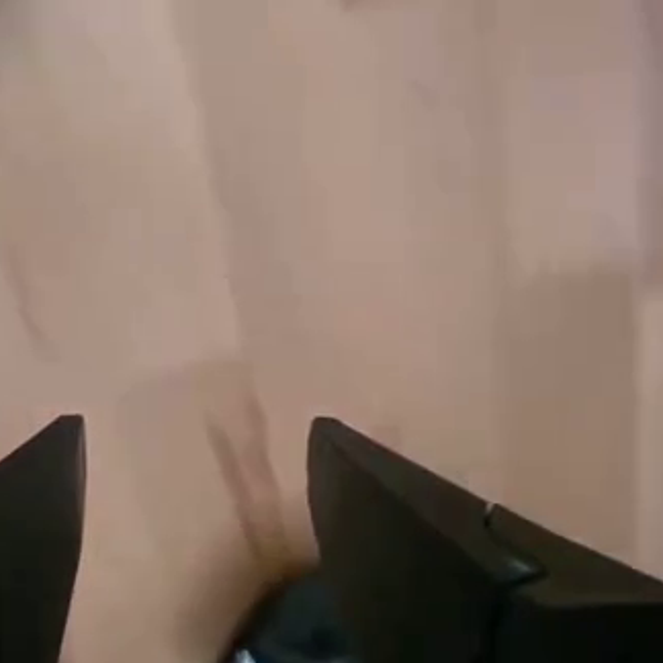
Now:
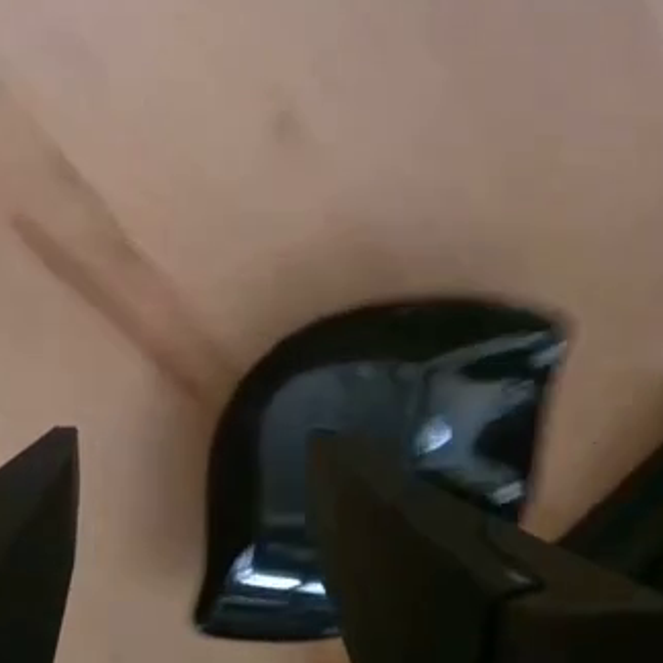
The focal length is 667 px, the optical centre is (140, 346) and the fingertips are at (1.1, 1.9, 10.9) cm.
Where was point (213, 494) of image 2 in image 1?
[241, 623]
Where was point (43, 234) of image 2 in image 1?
[224, 439]
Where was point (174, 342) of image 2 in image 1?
[260, 518]
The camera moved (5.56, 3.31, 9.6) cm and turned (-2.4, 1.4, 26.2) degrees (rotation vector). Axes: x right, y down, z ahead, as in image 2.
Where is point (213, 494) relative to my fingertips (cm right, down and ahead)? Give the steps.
Match in image 1: (241, 623)
Lens distortion: small
With the camera's turn undone = (241, 623) rotated by (2.4, -1.4, -26.2) degrees = (327, 523)
Disparity in x = 327 - 213 = 114 px
Pixels from centre = 327 - 140 = 187 px
Depth = (focal length * move right - pixels from centre * move ahead) / disparity = (667 * 5.56 - 187 * 9.6) / 114 = (3708.52 - 1795.2) / 114 = 1913.32 / 114 = 16.8 cm
Right of the camera = (x - centre x) * depth / focal length = (213 - 140) * 16.8 / 667 = 1.8 cm
Down from the camera = (y - centre y) * depth / focal length = (494 - 346) * 16.8 / 667 = 3.7 cm
From the fingertips = (right, down, depth) - fingertips = (1.8, 3.7, 16.8) - (1.1, 1.9, 10.9) = (0.7, 1.8, 5.9) cm
Would closing now pinch that exact spot? no
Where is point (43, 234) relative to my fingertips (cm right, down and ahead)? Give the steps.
Match in image 1: (224, 439)
Lens distortion: small
With the camera's turn undone = (224, 439) rotated by (2.4, -1.4, -26.2) degrees = (234, 369)
Disparity in x = 234 - 43 = 191 px
Pixels from centre = 234 - 140 = 94 px
Depth = (focal length * move right - pixels from centre * move ahead) / disparity = (667 * 5.56 - 94 * 9.6) / 191 = (3708.52 - 902.4) / 191 = 2806.12 / 191 = 14.7 cm
Right of the camera = (x - centre x) * depth / focal length = (43 - 140) * 14.7 / 667 = -2.1 cm
Down from the camera = (y - centre y) * depth / focal length = (234 - 346) * 14.7 / 667 = -2.5 cm
From the fingertips = (right, down, depth) - fingertips = (-2.1, -2.5, 14.7) - (1.1, 1.9, 10.9) = (-3.2, -4.4, 3.8) cm
Would closing now pinch that exact spot? no
